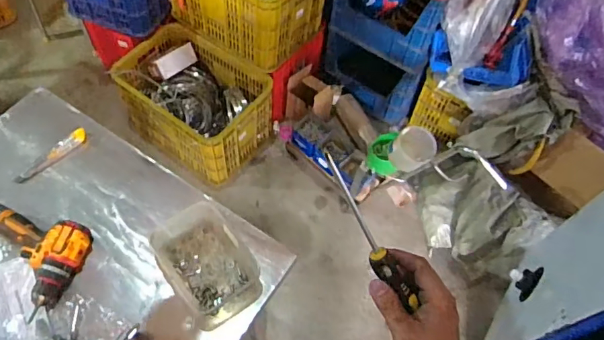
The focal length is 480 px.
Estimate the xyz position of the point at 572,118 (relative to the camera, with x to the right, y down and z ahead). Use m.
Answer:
(0.890, -0.168, 1.600)

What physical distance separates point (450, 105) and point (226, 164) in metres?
0.864

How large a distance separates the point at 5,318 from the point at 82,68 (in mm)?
1552

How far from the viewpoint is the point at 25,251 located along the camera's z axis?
870mm

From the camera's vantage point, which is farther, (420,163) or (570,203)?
(570,203)

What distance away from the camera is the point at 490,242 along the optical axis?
1.588 m

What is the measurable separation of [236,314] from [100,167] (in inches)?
17.54

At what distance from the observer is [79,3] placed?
1.714 m

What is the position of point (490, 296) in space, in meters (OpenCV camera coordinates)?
(0.654, 0.439, 1.672)

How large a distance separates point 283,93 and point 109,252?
1124 mm

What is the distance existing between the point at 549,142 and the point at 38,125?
1560 mm

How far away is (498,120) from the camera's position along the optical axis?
1668 millimetres

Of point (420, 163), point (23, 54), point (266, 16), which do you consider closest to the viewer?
point (420, 163)

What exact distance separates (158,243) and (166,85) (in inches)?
41.08

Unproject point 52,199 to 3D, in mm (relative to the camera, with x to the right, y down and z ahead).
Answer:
(-524, 62, 984)

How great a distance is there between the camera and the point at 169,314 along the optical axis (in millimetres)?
874

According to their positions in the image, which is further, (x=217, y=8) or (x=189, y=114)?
(x=189, y=114)

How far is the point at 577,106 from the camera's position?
5.178 feet

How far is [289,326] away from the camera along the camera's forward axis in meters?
1.603

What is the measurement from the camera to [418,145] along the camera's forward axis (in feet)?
4.687

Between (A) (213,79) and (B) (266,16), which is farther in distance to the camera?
(A) (213,79)

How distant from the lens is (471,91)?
1.663 m

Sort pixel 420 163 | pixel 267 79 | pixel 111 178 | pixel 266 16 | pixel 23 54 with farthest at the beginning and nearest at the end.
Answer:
pixel 23 54
pixel 267 79
pixel 266 16
pixel 420 163
pixel 111 178
